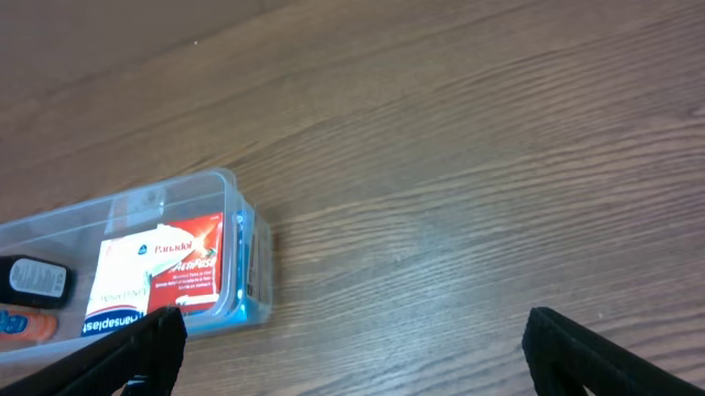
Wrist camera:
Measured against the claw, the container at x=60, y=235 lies left.
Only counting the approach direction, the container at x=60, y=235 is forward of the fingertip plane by twenty-six centimetres.
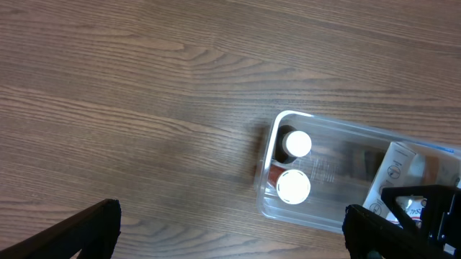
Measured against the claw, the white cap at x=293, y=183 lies right.
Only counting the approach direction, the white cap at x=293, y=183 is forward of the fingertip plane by eleven centimetres.
